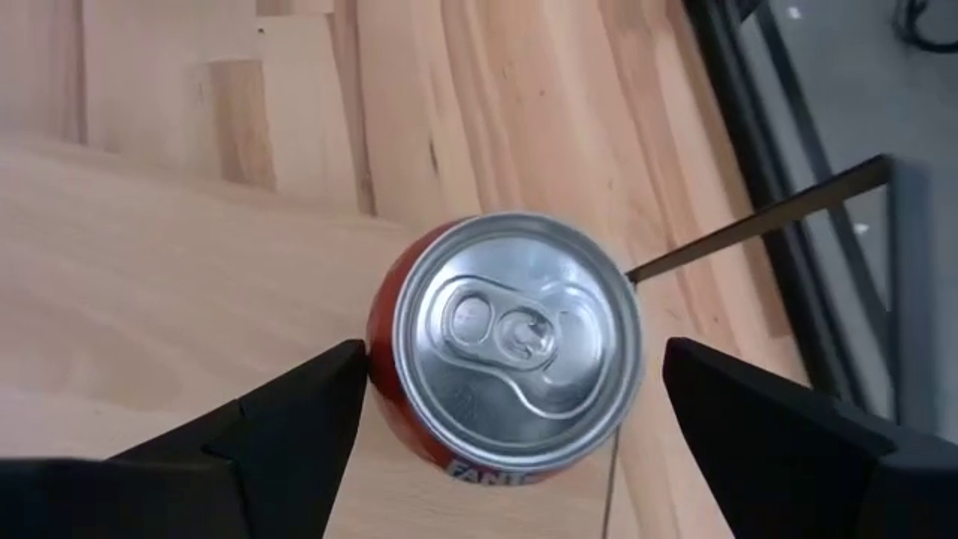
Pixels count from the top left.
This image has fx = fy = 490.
The camera is separated from the red cola can by 105 mm.
The red cola can is approximately 59 mm in width.
